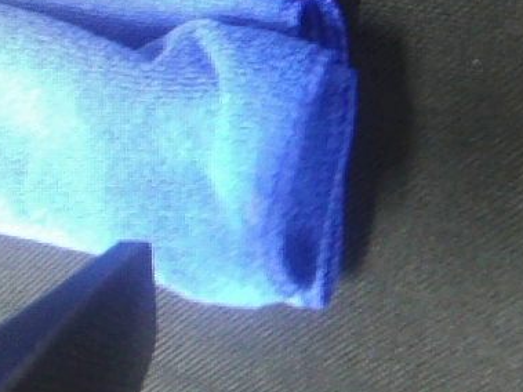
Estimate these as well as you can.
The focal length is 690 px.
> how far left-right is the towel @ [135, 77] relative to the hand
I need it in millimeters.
Approximately 53 millimeters to the left.
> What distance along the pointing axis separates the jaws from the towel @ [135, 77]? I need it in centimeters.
Around 6 centimeters to go.
